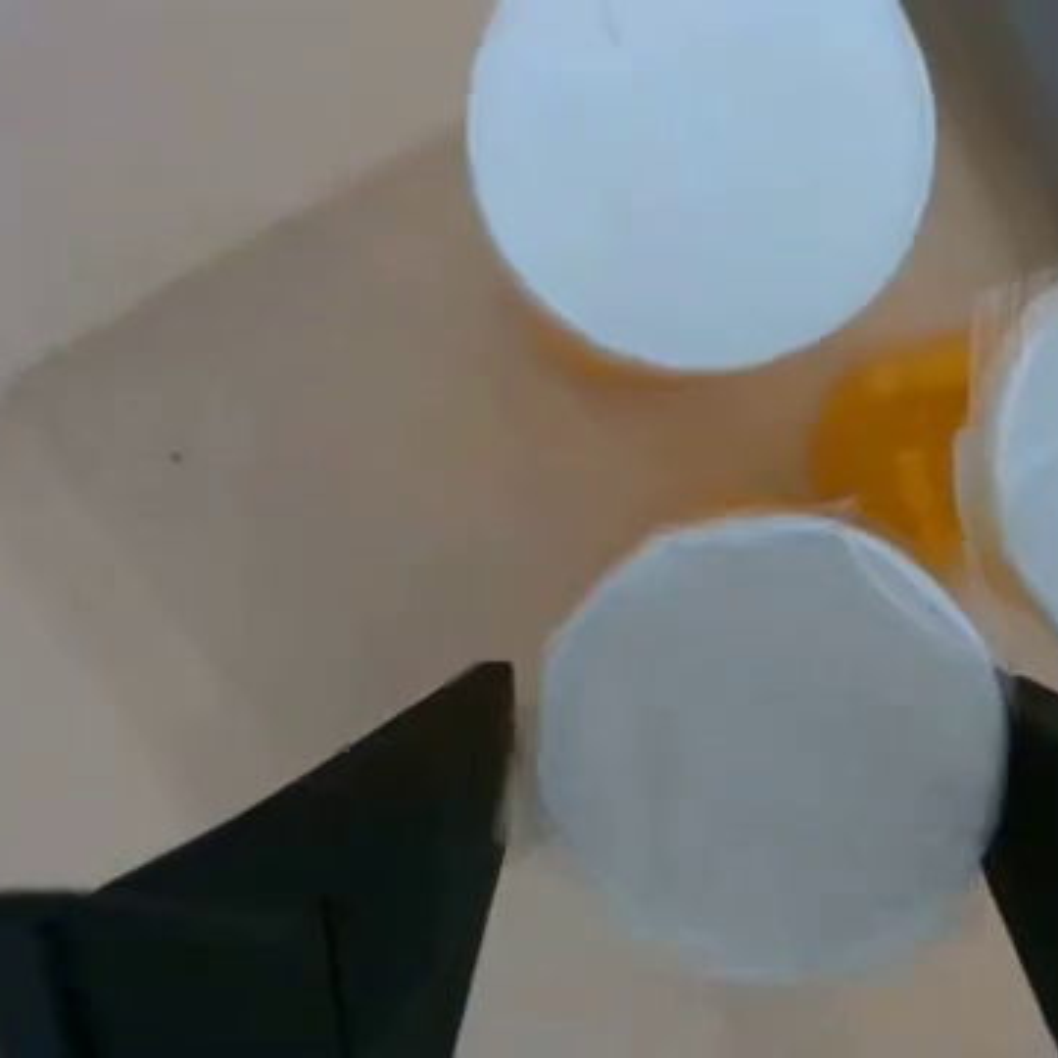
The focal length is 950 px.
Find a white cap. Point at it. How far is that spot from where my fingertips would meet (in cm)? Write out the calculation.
Where the fingertips would meet: at (727, 696), depth ≈ 10.9 cm
White cap: at (700, 130), depth ≈ 8.7 cm
Forward = object depth - fingertip depth = 8.7 - 10.9 = -2.2 cm
Right of the fingertips ≈ -0.4 cm
Down from the fingertips ≈ -5.6 cm
Total distance = sqrt(forward^2 + right^2 + down^2) = sqrt((-2.2)^2 + (-0.4)^2 + (-5.6)^2) = 6.0 cm
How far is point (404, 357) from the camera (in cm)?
15.1
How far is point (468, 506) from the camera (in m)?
0.155
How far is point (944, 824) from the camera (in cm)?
9.0
